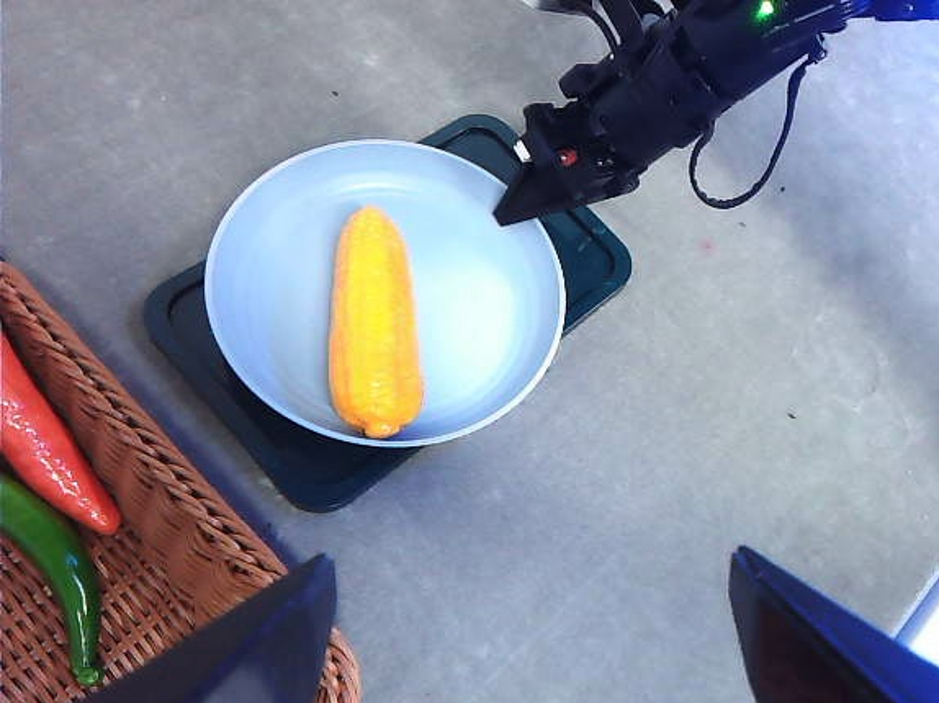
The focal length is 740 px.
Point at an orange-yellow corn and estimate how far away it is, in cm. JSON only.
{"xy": [373, 321], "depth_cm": 39.6}
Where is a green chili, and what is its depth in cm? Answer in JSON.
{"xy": [58, 573], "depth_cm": 33.1}
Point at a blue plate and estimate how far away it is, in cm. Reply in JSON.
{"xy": [277, 244], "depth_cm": 44.1}
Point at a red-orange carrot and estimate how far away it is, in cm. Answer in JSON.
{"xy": [51, 440], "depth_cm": 34.2}
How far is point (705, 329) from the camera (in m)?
0.505
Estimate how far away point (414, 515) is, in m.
0.411
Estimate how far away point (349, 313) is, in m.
0.403
